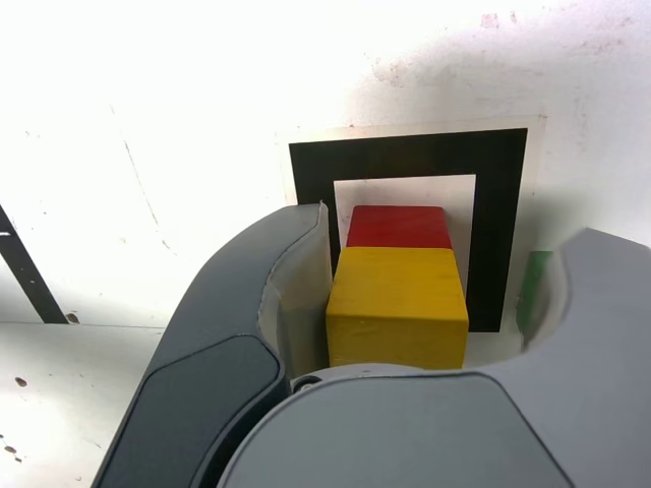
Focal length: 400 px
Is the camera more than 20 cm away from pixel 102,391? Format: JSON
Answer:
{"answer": true}
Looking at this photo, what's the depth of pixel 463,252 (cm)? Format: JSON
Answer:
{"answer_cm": 18.7}
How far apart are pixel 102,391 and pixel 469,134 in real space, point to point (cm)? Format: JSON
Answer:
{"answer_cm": 30.5}
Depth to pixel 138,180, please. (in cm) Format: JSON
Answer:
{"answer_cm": 19.6}
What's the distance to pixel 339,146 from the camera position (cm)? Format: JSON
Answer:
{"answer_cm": 17.1}
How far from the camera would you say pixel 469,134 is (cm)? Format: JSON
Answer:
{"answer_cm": 16.0}
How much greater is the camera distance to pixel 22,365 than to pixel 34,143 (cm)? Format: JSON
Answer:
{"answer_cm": 10.0}
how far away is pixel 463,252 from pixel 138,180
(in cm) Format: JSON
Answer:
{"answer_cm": 16.2}
